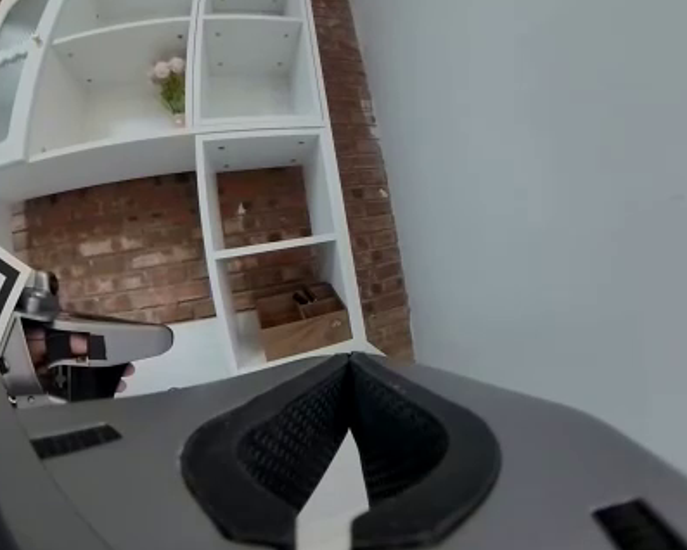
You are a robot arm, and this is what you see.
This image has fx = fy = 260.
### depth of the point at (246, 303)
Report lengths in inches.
Maybe 31.6 inches.

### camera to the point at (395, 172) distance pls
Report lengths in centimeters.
86.2 centimeters, roughly.

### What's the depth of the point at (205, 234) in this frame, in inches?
That's 18.5 inches.

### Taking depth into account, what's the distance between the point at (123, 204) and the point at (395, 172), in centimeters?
I'd say 90.2 centimeters.

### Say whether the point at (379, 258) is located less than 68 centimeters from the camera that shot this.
No.

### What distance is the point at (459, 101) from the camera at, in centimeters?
The depth is 52.1 centimeters.

